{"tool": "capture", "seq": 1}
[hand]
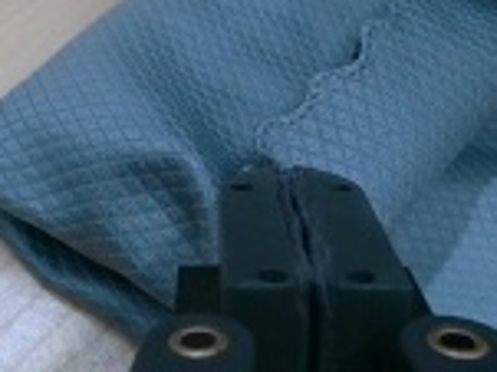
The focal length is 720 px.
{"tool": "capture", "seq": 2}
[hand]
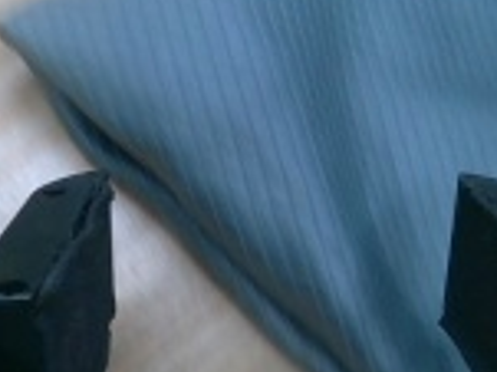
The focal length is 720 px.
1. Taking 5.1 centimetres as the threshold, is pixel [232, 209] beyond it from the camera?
Yep
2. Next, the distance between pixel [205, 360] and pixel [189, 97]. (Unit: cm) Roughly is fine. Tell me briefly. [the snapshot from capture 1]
Between pixel [205, 360] and pixel [189, 97], the distance is 6 centimetres.
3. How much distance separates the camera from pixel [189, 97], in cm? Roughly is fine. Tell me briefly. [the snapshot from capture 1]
From the lens, pixel [189, 97] is about 12 centimetres away.
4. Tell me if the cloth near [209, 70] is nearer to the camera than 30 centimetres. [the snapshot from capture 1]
Yep
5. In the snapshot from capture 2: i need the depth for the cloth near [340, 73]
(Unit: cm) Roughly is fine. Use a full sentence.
The range from the camera to the cloth near [340, 73] is 12 centimetres.
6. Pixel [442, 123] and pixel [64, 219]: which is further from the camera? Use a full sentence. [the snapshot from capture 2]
Comparing pixel [64, 219] and pixel [442, 123], the more distant object is pixel [442, 123].
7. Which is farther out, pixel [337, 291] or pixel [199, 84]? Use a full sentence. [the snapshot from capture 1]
Comparing pixel [199, 84] and pixel [337, 291], the more distant object is pixel [199, 84].
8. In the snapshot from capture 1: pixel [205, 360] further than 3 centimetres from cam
Yep
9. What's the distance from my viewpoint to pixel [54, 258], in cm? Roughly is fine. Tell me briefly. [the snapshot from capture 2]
Measured from the camera, pixel [54, 258] is 7 centimetres away.
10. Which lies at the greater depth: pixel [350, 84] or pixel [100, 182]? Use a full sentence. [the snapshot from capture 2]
Between pixel [350, 84] and pixel [100, 182], the more distant from the lens is pixel [350, 84].
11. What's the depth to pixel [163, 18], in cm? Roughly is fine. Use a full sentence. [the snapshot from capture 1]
From the look of it, pixel [163, 18] is 13 centimetres from the camera.
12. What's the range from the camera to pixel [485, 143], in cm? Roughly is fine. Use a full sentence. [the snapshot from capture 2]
The distance between the camera and pixel [485, 143] comes out to 12 centimetres.
